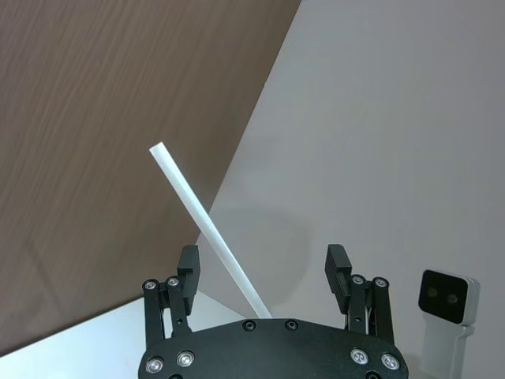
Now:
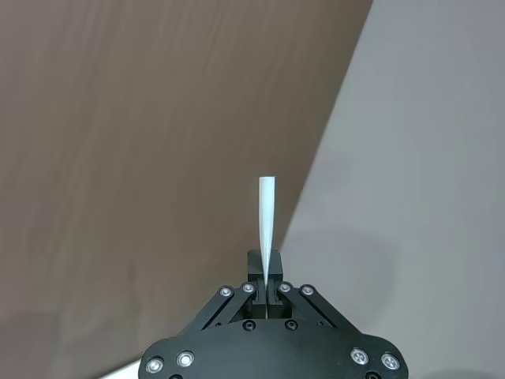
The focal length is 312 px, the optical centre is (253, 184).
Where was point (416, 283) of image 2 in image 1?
hidden
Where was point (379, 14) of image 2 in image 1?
[317, 13]
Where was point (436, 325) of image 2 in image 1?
hidden
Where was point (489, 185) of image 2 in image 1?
[403, 177]
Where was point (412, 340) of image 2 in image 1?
[335, 317]
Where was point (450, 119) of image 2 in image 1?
[374, 116]
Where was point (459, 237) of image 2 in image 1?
[377, 222]
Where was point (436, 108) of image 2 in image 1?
[363, 105]
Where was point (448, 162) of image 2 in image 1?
[371, 154]
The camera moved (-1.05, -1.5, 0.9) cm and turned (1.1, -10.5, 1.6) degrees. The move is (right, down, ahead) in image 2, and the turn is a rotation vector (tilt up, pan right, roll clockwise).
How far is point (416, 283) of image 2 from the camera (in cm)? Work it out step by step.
Match in image 1: hidden, so can't triangulate
Depth ≈ 55.2 cm
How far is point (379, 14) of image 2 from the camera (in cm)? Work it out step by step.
Match in image 1: (317, 13)
Lens distortion: small
Corrected for the turn = (317, 13) rotated by (-1.1, 10.5, -1.6) degrees = (373, 9)
Parallax in x = 373 - 379 = -6 px, too small to triangulate
Depth ≈ 59.8 cm
